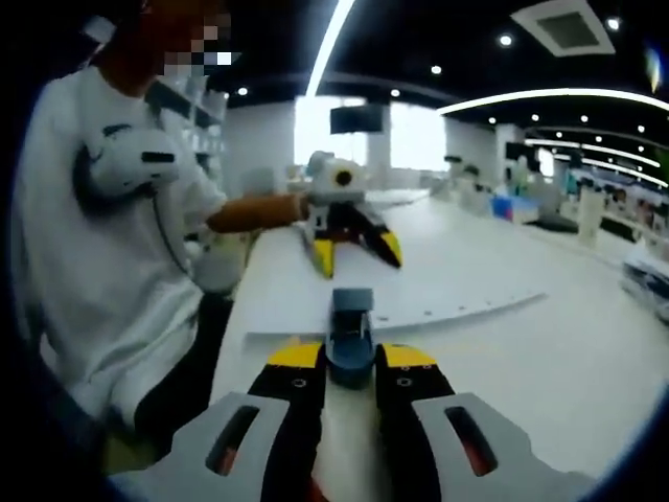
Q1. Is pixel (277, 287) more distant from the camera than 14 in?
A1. no

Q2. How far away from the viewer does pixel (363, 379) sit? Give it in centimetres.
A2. 10.8 cm

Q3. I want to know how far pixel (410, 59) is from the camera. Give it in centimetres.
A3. 263.5 cm

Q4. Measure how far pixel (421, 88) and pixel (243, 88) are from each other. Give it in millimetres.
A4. 3548 mm

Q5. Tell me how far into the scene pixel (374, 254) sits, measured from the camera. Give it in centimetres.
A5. 30.3 cm

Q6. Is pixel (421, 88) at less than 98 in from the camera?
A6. no

